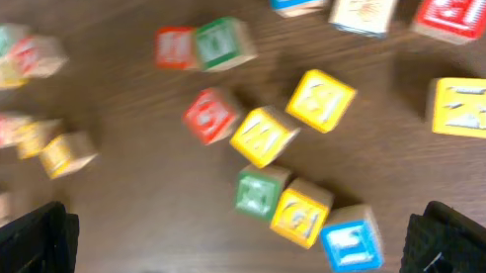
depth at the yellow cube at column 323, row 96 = 20 centimeters.
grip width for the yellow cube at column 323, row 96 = 3 centimeters.
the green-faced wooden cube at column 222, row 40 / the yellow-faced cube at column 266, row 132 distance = 7 centimeters.
